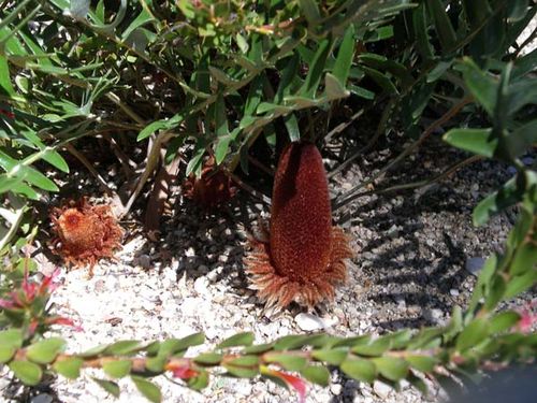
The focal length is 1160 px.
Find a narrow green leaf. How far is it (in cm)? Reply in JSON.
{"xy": [316, 69], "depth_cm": 79.1}
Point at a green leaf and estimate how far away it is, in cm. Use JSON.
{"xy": [345, 56], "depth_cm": 78.5}
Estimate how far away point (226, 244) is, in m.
0.995
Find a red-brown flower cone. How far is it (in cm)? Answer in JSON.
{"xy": [299, 235], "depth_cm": 86.7}
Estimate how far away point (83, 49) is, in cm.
91.3
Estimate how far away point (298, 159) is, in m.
0.853
